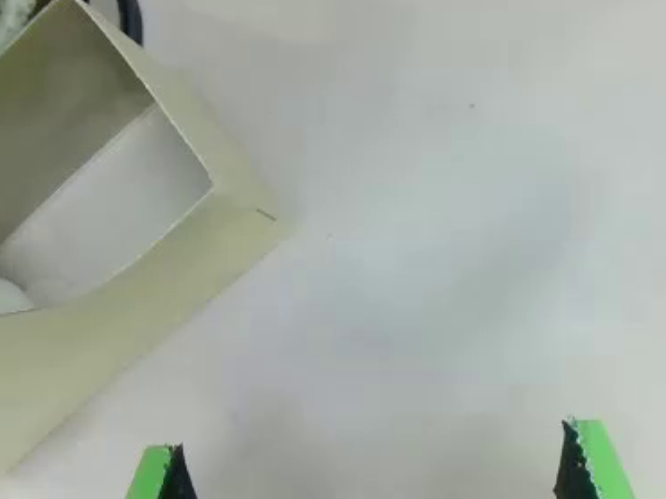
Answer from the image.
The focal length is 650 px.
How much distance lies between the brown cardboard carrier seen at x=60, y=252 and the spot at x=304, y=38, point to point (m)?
0.138 m.
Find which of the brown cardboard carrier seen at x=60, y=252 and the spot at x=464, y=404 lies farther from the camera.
The brown cardboard carrier seen at x=60, y=252.
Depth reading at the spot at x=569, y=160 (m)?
0.233 m.
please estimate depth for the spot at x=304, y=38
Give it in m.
0.259 m.
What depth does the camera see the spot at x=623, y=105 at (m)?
0.231 m.
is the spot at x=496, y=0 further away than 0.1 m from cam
Yes.
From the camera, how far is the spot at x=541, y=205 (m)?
0.233 m.
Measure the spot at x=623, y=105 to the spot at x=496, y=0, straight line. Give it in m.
0.066 m.
